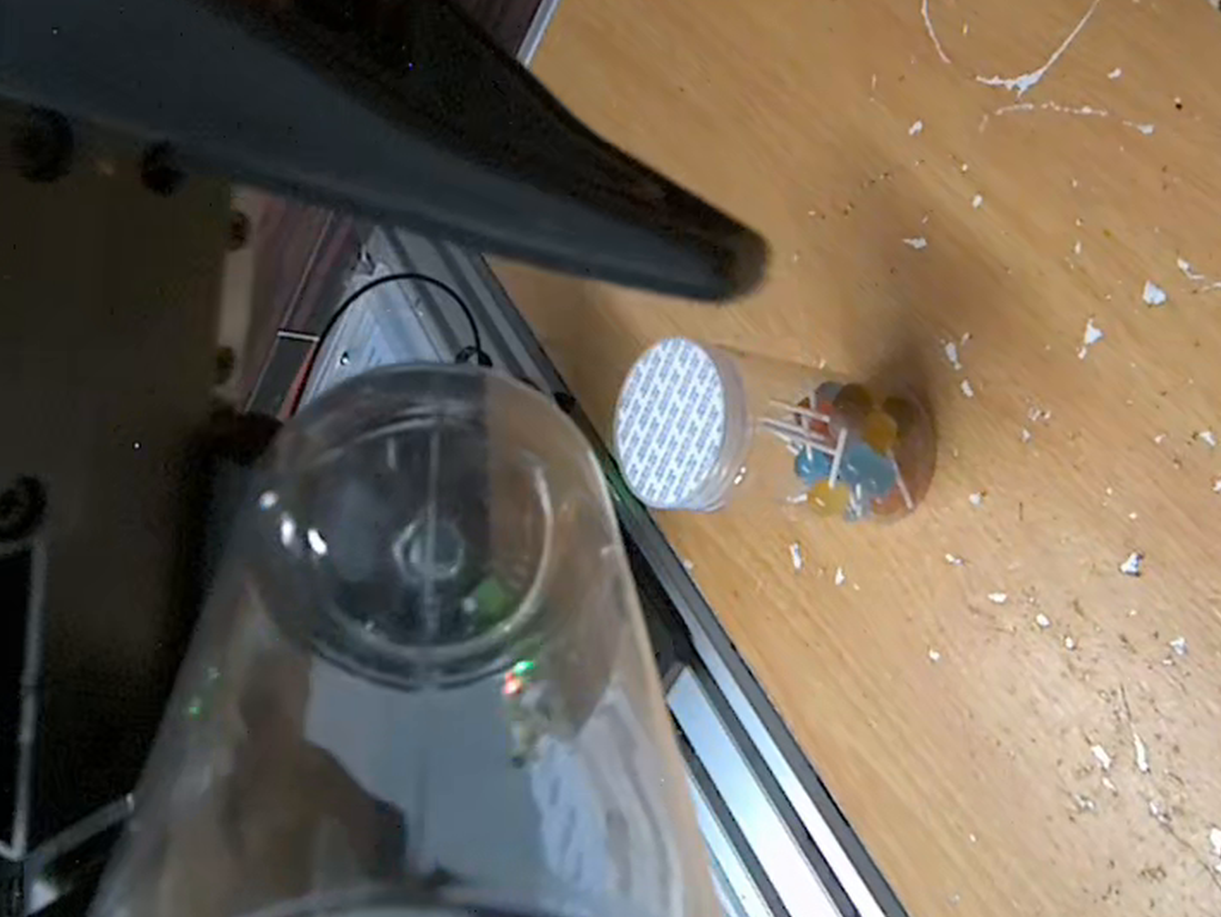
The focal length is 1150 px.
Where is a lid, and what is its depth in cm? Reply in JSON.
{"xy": [678, 430], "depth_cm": 38.7}
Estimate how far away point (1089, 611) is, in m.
0.400
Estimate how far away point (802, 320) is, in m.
0.514
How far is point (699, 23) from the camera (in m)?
0.592
